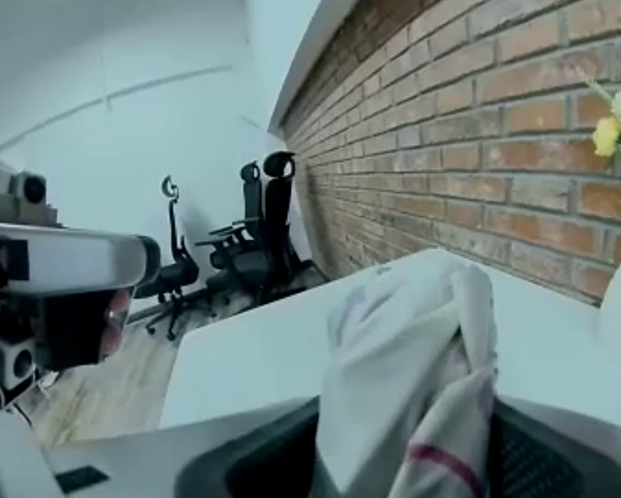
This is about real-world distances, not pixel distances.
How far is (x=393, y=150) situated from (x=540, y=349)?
62.1cm

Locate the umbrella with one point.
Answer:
[400,441]

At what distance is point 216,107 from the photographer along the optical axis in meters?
2.414

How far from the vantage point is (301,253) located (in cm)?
269.7

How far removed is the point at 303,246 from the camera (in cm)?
268.3

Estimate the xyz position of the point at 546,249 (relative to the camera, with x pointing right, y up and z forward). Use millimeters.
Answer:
(350, 0, 320)

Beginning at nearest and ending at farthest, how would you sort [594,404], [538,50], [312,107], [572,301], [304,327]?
[594,404] < [538,50] < [572,301] < [304,327] < [312,107]

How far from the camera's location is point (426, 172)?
593 mm

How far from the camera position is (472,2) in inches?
12.64

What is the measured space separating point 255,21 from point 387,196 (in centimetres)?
193.3

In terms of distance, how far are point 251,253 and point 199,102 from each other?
56.79 inches

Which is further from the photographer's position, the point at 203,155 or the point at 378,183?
the point at 203,155

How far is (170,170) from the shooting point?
97.08 inches

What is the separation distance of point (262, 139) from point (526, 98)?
2491 millimetres

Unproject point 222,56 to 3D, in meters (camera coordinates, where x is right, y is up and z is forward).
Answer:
(-0.875, 1.662, 2.307)

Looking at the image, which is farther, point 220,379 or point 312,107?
point 312,107

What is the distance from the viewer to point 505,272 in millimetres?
418

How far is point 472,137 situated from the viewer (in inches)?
16.58
